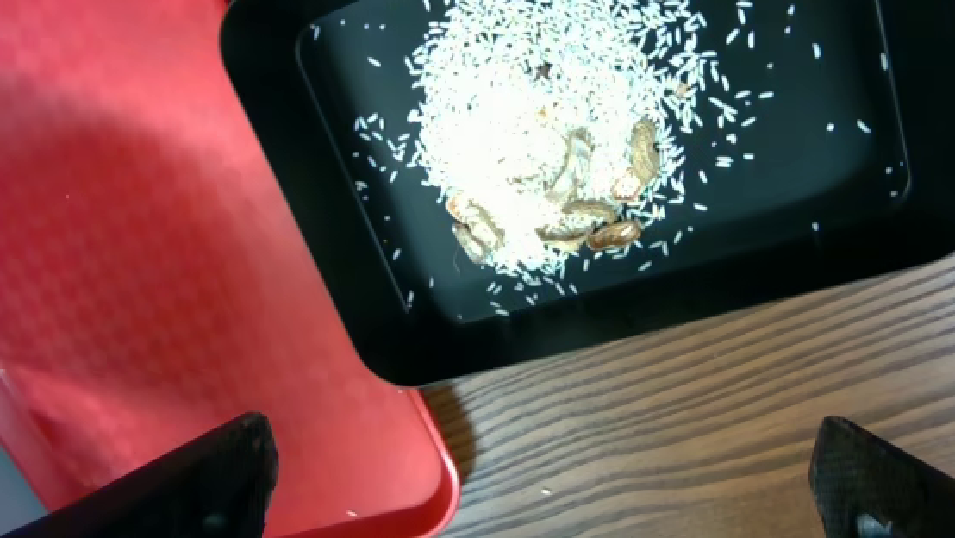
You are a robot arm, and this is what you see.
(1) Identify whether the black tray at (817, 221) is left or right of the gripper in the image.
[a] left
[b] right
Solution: [b]
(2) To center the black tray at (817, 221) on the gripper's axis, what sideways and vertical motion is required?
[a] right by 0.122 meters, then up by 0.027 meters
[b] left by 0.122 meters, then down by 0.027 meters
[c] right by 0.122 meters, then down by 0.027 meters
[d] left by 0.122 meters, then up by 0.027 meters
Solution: [c]
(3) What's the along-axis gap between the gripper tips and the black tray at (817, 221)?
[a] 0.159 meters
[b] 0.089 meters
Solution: [a]
